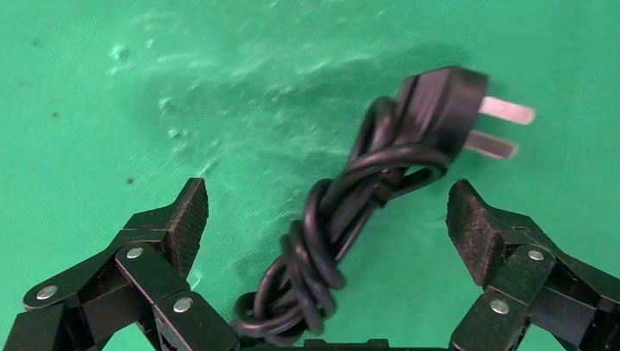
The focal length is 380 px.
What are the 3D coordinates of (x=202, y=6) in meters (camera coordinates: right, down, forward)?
(-0.045, -0.071, 0.155)

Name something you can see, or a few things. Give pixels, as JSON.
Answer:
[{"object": "power cord", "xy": [345, 211]}]

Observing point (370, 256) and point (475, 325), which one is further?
point (370, 256)

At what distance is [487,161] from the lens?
6.75 inches

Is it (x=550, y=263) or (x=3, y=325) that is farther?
(x=3, y=325)

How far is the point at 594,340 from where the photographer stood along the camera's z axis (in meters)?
0.098

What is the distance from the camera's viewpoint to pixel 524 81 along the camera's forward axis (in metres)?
0.158

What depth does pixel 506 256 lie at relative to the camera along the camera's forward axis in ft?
0.375

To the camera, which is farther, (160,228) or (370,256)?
(370,256)

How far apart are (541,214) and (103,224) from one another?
0.219 metres

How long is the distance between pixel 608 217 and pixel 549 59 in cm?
8.2

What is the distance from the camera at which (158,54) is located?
163mm

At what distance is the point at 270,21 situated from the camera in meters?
0.156

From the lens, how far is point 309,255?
0.151 meters

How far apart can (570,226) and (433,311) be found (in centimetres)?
7.9

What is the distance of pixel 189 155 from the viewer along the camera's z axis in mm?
179

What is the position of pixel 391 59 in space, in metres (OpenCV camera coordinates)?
(0.034, -0.049, 0.158)
